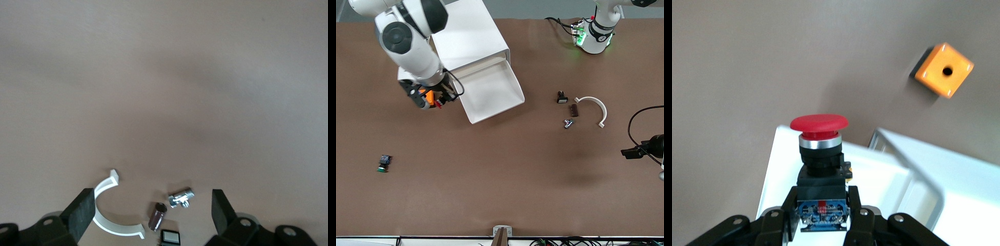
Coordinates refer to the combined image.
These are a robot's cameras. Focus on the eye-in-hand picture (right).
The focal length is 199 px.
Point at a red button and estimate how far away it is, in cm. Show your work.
Location: (818, 124)
Opposite edges: (791, 128), (846, 126)
Apparent size = √((846 − 791)² + (128 − 126)²) = 55 px
Physical size ≈ 3.7 cm
Distance = focal length × physical size ÷ apparent size = 199 × 3.7 ÷ 55 = 13.4 cm
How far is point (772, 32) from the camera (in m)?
0.41
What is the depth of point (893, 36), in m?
0.42
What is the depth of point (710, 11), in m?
0.39
